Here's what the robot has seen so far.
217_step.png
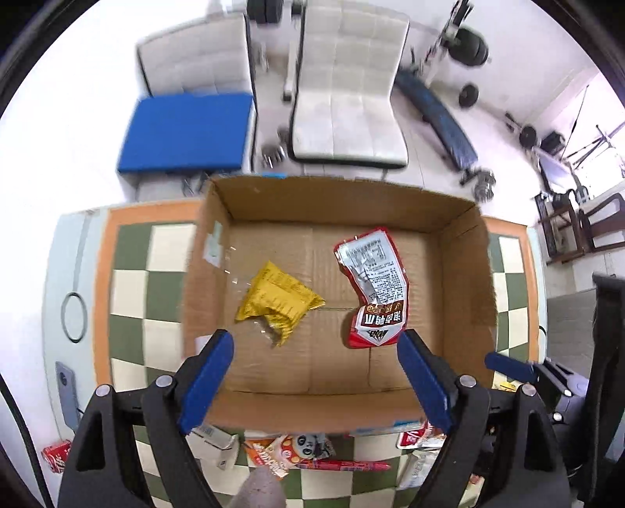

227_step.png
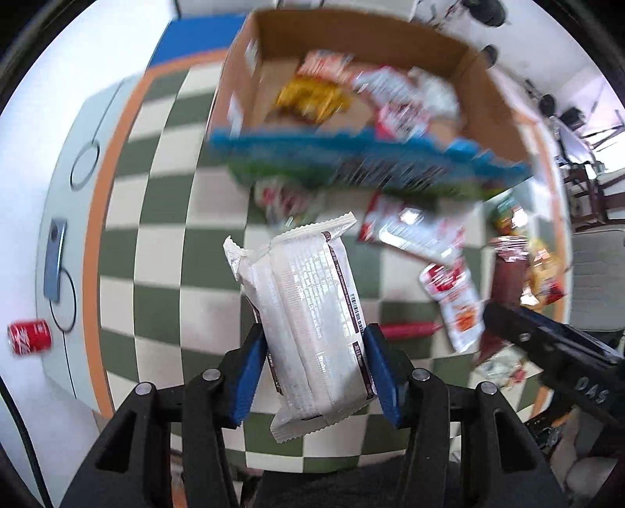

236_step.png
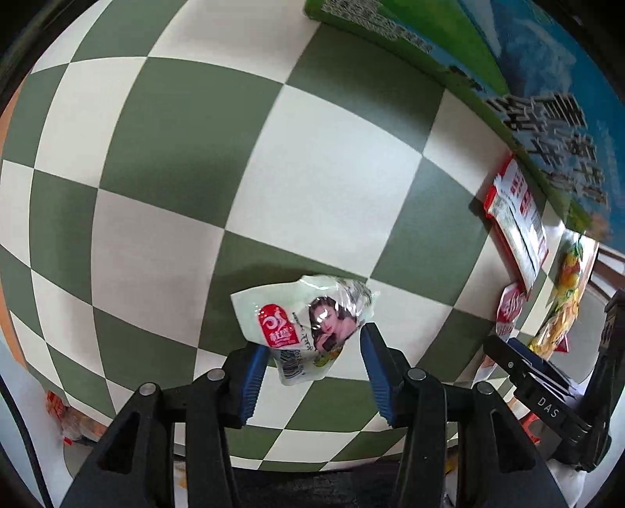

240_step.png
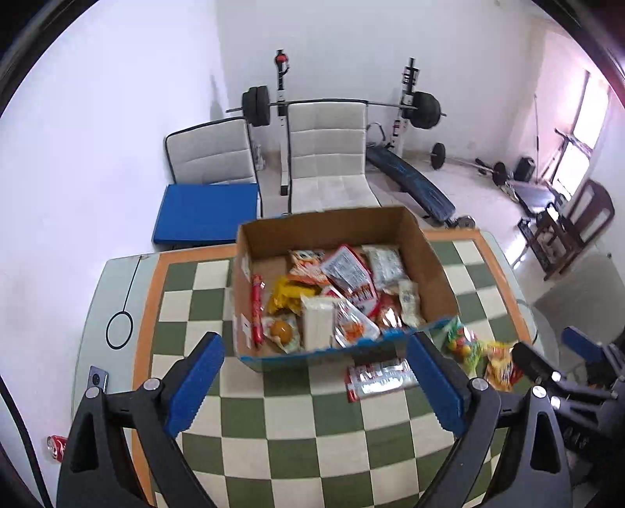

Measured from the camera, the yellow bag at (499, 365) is 32.2 centimetres away.
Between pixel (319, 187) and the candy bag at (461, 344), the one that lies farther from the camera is pixel (319, 187).
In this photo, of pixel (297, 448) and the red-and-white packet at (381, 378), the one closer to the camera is pixel (297, 448).
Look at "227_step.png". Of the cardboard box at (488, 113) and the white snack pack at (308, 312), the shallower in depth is the white snack pack.
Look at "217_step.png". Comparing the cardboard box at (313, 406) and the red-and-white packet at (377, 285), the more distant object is the red-and-white packet.
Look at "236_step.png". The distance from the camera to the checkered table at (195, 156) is 7.9 centimetres.
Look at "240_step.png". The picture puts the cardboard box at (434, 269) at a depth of 37.3 centimetres.
